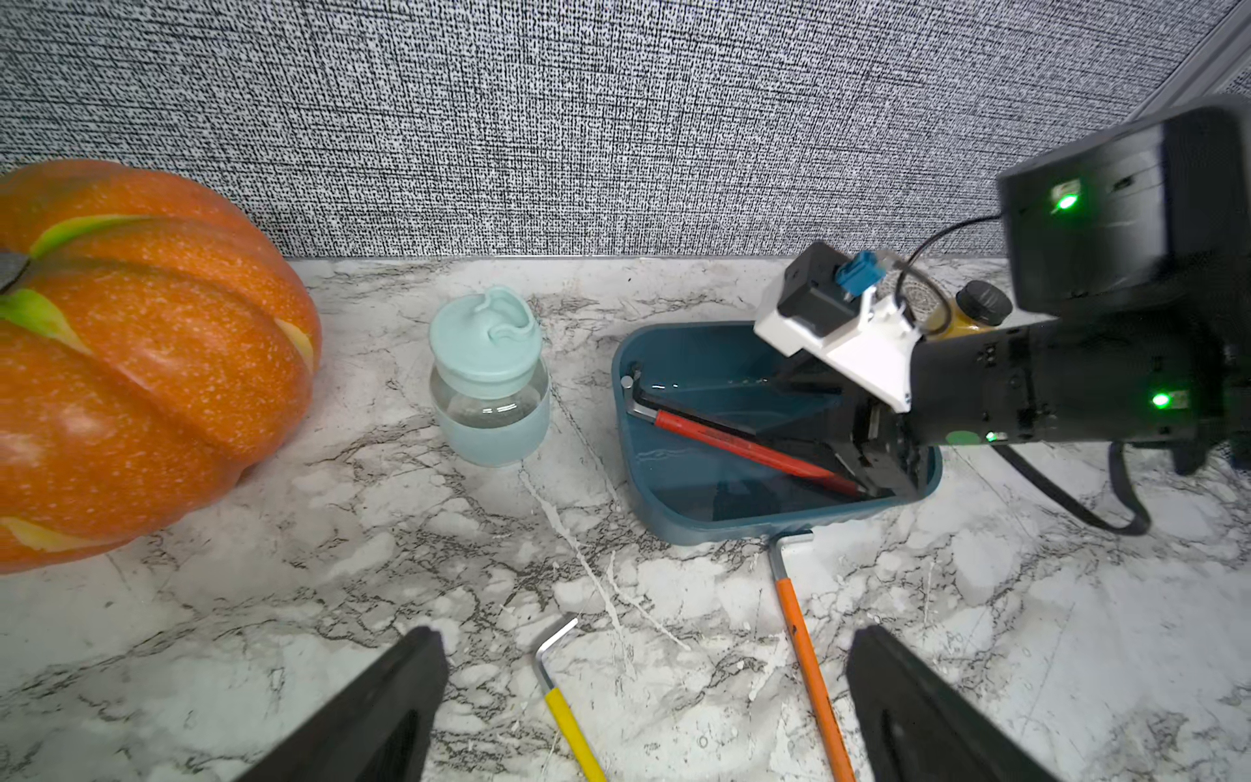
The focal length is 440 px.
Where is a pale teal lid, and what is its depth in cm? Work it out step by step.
Location: (484, 330)
Edge pixels: (435, 363), (538, 328)
Apparent span = √((538 − 435)² + (363 − 328)²) = 109 px
Actual span ≈ 6.2 cm
Distance from the camera = focal length × actual span ÷ apparent span = 440 × 6.2 ÷ 109 = 25.0 cm
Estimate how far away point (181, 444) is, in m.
0.219
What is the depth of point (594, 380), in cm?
38.6
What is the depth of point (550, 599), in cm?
28.5
